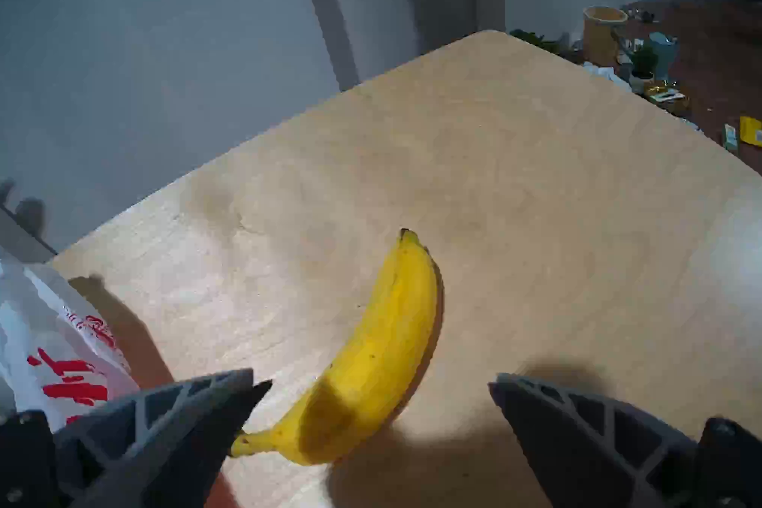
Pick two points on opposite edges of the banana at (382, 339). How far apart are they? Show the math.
Actual size ≈ 11.4 cm
Opposite edges: (288, 459), (436, 271)
Apparent size = √((436 − 288)² + (459 − 271)²) = 239 px
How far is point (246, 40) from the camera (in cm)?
105.0
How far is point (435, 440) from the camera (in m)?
0.166
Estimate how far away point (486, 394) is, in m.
0.173
